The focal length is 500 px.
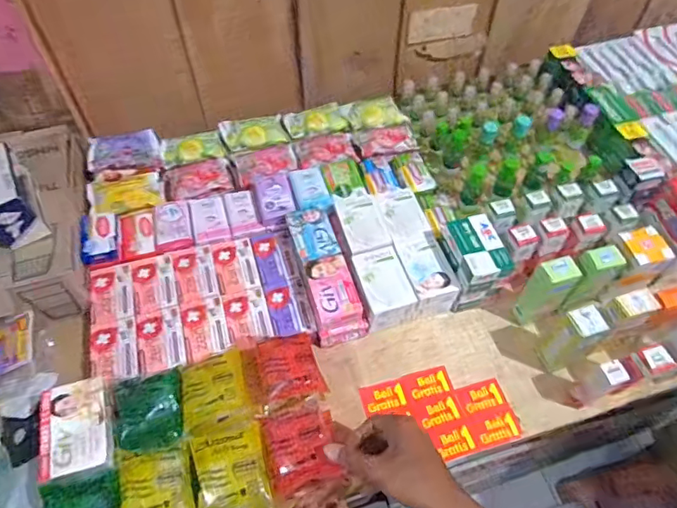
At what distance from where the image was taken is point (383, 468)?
0.487m

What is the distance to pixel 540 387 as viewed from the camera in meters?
0.642

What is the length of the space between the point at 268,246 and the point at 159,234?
15.7cm

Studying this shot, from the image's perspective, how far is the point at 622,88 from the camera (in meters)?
0.874

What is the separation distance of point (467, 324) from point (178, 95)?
62.4cm

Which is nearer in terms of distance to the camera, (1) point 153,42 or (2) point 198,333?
(2) point 198,333

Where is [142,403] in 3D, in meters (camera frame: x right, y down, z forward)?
(-0.219, 0.167, 0.561)

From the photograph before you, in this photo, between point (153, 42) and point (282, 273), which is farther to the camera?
point (153, 42)

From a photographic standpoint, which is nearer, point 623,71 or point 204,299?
point 204,299

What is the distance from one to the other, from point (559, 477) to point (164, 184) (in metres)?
1.162

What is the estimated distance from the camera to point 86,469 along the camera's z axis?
51.4 centimetres

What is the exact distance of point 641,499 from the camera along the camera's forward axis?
105.7 cm

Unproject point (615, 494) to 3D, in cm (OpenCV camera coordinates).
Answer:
(61.8, 53.7, 112.1)

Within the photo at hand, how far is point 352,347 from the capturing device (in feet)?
2.196

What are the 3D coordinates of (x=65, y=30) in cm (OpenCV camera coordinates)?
(-40.3, -33.1, 74.1)

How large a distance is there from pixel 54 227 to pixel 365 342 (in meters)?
0.436

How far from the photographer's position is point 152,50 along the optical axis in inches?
32.30

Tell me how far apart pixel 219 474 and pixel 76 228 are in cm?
39.3

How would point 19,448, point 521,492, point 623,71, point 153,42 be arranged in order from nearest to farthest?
1. point 19,448
2. point 153,42
3. point 623,71
4. point 521,492

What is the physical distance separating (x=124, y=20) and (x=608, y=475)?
4.324ft

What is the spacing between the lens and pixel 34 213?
0.624 metres

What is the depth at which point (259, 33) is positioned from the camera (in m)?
0.852

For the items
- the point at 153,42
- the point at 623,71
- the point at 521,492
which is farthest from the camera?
the point at 521,492
